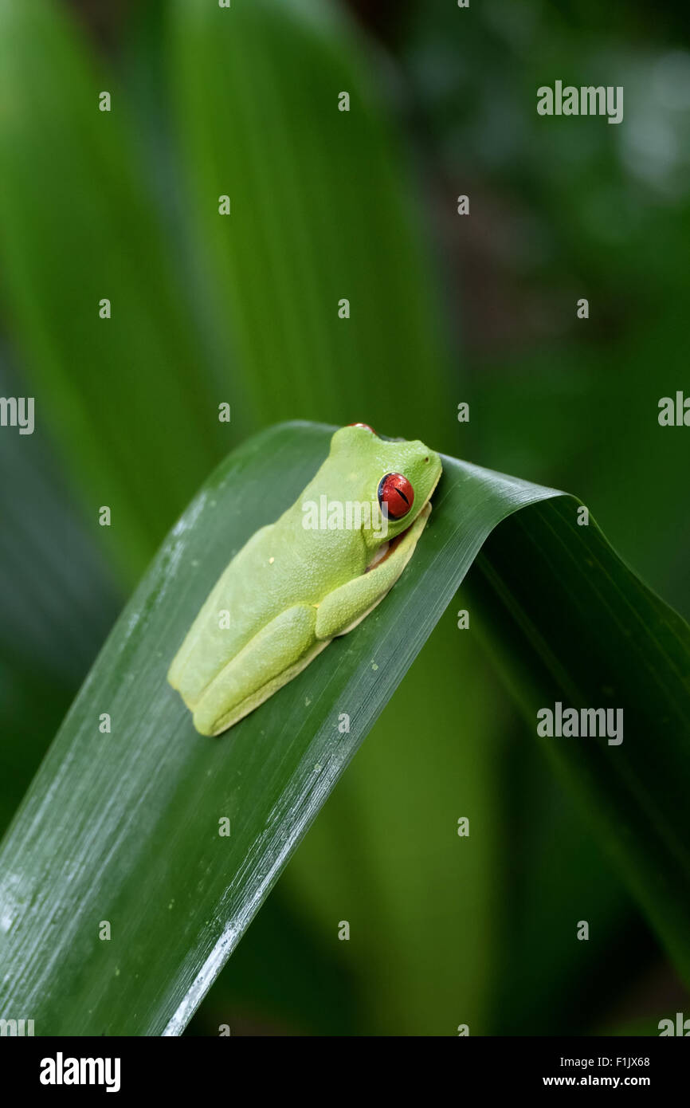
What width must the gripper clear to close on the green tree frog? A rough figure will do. 19 millimeters
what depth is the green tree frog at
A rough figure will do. 148 millimeters
